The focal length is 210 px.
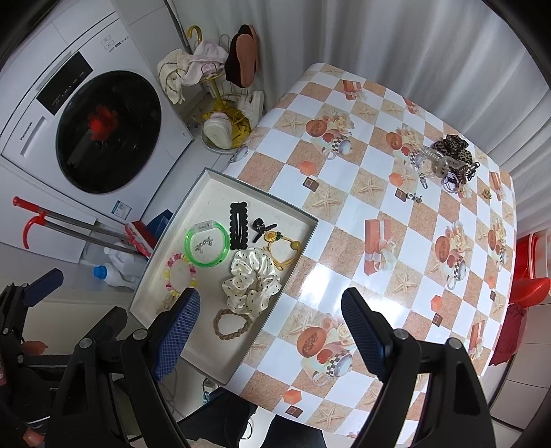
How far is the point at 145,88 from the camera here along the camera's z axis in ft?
1.897

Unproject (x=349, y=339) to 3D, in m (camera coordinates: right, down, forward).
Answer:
(0.126, 0.167, 0.292)

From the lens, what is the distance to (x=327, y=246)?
331mm

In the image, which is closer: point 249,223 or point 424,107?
point 249,223

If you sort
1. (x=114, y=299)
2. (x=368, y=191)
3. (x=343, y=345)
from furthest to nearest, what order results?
(x=114, y=299)
(x=368, y=191)
(x=343, y=345)

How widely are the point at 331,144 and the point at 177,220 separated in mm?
318

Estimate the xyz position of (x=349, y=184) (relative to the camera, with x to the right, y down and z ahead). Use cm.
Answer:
(14.1, -9.1, 35.4)

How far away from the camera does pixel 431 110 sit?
48.2 centimetres

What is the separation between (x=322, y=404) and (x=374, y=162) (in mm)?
453

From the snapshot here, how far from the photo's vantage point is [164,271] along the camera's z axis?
1.108ft

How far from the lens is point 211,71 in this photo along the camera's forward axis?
0.598 meters

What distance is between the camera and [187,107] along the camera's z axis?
110.2cm

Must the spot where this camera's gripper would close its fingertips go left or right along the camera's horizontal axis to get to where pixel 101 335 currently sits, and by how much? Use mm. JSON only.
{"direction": "left", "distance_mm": 109}

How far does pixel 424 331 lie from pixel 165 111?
1.154 meters

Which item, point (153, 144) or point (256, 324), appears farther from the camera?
point (153, 144)

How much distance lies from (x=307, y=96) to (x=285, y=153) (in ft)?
0.607

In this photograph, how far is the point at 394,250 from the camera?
1.048 ft

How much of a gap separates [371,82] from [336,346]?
64.0 cm

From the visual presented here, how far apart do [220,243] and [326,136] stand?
0.941 ft

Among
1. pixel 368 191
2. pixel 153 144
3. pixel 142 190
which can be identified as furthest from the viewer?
pixel 142 190

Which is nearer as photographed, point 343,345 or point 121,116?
point 343,345

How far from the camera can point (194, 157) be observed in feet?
3.472

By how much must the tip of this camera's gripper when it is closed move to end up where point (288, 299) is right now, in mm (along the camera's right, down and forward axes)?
(28, 63, 186)

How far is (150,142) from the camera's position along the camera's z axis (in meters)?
0.778

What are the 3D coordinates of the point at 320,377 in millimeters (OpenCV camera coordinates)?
(82, 229, 279)

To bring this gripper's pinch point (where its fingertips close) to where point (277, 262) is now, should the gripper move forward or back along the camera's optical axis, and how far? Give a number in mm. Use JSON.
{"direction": "forward", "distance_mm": 192}

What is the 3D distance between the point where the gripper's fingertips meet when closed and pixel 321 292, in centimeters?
20.8
